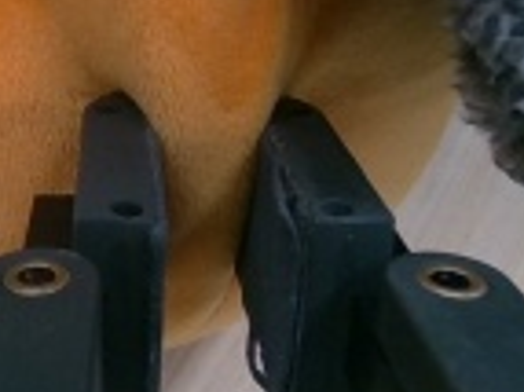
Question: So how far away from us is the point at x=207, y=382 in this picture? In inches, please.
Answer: approximately 7.3 inches

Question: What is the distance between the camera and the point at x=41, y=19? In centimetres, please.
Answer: approximately 9.6 centimetres

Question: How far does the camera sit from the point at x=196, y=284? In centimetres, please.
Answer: approximately 11.2 centimetres

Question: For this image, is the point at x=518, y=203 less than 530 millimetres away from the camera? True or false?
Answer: true

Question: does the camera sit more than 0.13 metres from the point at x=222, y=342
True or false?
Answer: true

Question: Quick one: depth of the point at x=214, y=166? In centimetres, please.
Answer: approximately 9.7 centimetres

